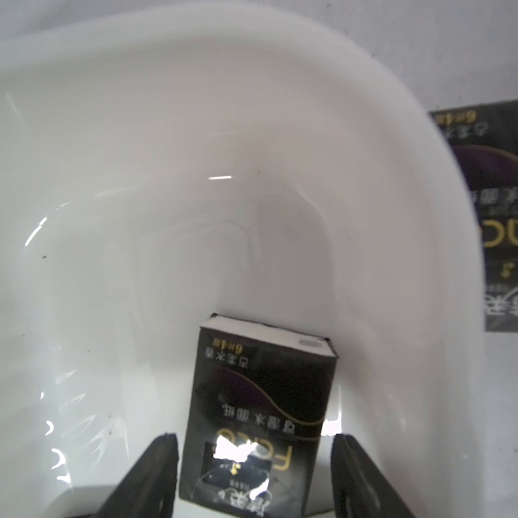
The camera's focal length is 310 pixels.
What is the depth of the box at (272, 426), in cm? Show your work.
Actual size ~ 4.5 cm
Opposite edges: (190, 409), (319, 436)
Size in pixels = sqrt((319 - 190)**2 + (436 - 409)**2) = 132 px
Distance = focal length * actual size / size in pixels = 310 * 4.5 / 132 = 10.6 cm
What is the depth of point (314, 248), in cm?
11.6
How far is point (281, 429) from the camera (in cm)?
10.3
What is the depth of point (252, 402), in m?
0.104
